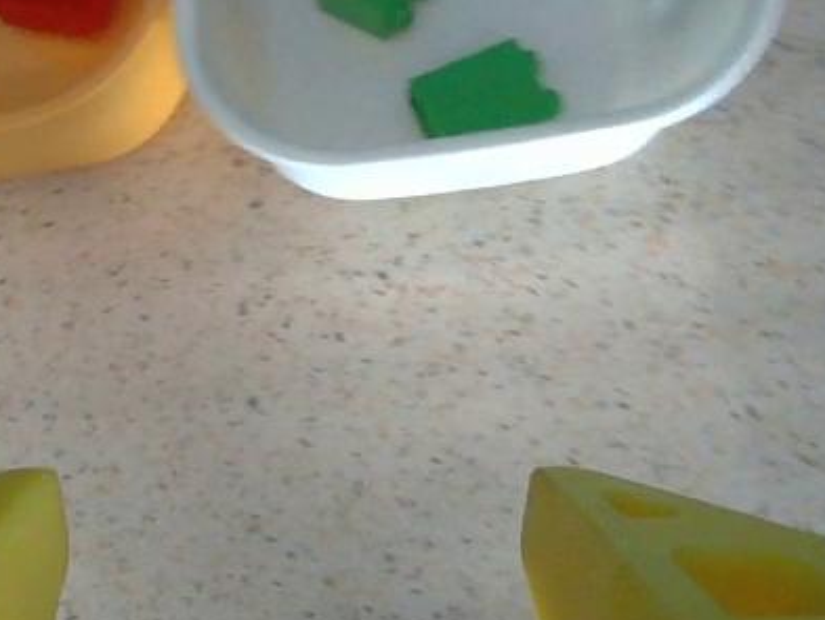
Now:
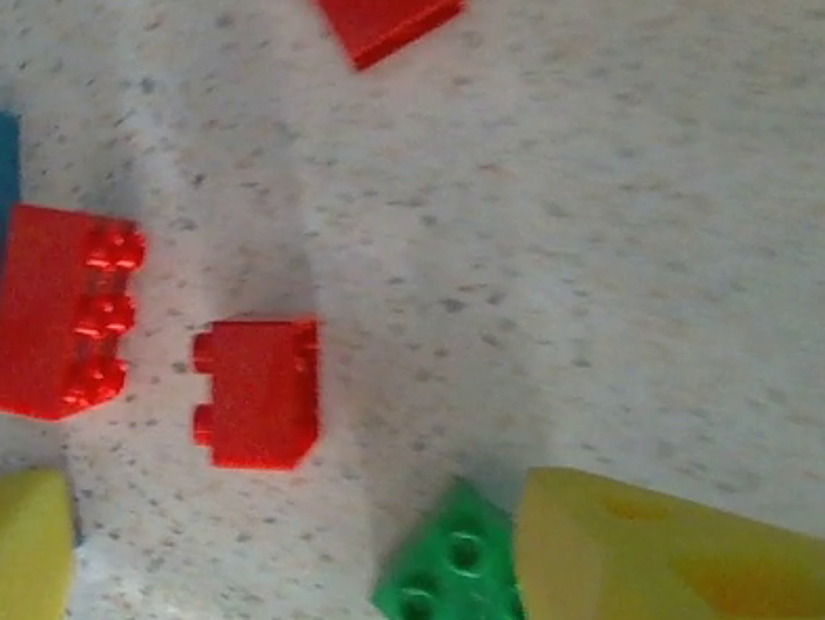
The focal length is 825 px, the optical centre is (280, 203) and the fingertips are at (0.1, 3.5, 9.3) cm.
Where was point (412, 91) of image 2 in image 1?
out of view
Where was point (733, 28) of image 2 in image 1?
[99, 344]
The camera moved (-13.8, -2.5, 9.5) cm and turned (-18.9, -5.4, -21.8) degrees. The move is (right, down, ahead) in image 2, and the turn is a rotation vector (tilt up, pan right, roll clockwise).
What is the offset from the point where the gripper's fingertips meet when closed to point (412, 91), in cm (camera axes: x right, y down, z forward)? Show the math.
In image 1: out of view, so can't triangulate
Depth ~ 20.5 cm
Right of the camera = (x - centre x) * depth / focal length = (412 - 280) * 20.5 / 825 = 3.3 cm
Down from the camera = (y - centre y) * depth / focal length = (91 - 203) * 20.5 / 825 = -2.8 cm
Offset = (right, down, depth) - fingertips = (3.3, -2.8, 20.5) - (0.1, 3.5, 9.3) = (3.2, -6.3, 11.2) cm
Between the fingers? no
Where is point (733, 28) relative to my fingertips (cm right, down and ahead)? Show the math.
In image 1: (99, 344)
Lens distortion: small
Corrected for the turn = (99, 344) rotated by (18.9, 5.4, 21.8) degrees = (189, 13)
Shift in x = 189 - 733 = -544 px
Pixels from centre = 189 - 280 = -91 px
Depth = (focal length * move right - pixels from centre * move ahead) / shift = (825 * (-13.8) - (-91) * 9.5) / (-544) = (-11385 - (-864.5)) / (-544) = -10520.5 / (-544) = 19.3 cm
Right of the camera = (x - centre x) * depth / focal length = (733 - 280) * 19.3 / 825 = 10.6 cm
Down from the camera = (y - centre y) * depth / focal length = (28 - 203) * 19.3 / 825 = -4.1 cm
Offset = (right, down, depth) - fingertips = (10.6, -4.1, 19.3) - (0.1, 3.5, 9.3) = (10.5, -7.6, 10.0) cm
Between the fingers? no
